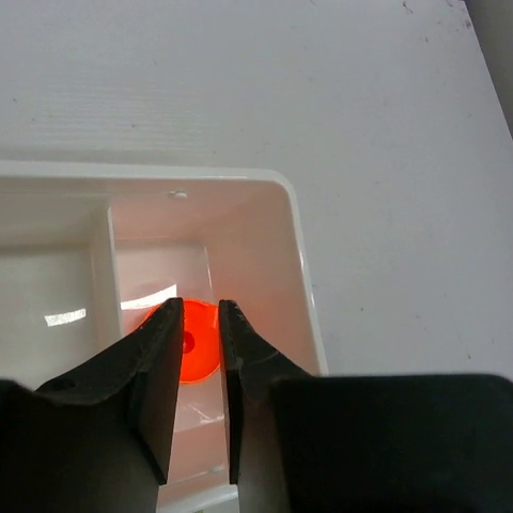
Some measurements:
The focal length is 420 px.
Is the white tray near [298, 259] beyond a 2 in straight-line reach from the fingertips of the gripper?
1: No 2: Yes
2
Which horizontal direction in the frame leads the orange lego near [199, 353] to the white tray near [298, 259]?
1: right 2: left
1
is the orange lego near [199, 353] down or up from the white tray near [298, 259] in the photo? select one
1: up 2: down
2
